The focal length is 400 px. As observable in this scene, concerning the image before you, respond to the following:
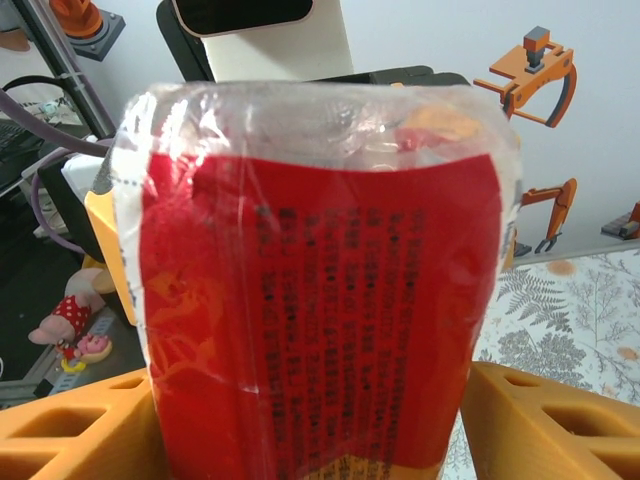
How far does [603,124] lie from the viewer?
1.988 ft

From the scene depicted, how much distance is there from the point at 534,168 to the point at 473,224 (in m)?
0.708

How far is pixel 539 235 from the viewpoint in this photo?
2.413 ft

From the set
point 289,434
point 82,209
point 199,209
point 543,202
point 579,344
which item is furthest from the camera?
point 543,202

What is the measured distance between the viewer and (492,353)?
560mm

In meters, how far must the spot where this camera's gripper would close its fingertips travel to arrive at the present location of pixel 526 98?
0.635

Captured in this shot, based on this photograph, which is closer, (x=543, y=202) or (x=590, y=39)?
(x=590, y=39)

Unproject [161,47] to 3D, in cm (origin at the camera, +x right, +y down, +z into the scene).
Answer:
(-23.8, -28.5, 58.2)

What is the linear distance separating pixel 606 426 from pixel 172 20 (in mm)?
244

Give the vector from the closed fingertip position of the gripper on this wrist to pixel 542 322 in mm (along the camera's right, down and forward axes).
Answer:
(328, 90, 488)

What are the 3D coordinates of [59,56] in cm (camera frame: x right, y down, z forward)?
(-37.9, -26.5, 56.6)

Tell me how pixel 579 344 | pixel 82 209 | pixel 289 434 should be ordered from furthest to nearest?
pixel 579 344 > pixel 82 209 > pixel 289 434

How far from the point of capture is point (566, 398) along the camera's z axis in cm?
7.2

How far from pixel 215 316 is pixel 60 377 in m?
0.867

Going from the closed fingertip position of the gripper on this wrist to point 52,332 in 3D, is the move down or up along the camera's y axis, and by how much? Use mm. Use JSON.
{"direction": "down", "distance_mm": 148}

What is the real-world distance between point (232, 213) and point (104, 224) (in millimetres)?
61

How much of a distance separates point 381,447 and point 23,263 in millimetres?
1177

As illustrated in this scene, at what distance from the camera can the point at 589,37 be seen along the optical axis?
21.13 inches

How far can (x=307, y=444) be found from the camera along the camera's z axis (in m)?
0.069

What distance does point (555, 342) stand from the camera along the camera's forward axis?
0.549 m

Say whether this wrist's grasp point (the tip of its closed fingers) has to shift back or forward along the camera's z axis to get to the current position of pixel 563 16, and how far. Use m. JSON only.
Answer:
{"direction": "forward", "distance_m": 0.431}

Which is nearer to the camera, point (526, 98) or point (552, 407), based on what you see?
point (552, 407)

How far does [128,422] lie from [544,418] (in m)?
0.071

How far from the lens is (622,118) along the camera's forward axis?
0.599 metres

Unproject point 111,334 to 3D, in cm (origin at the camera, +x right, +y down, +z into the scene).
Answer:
(-42.1, 19.2, 78.5)

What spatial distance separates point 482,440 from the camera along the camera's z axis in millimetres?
84

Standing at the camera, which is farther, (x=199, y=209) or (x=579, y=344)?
(x=579, y=344)
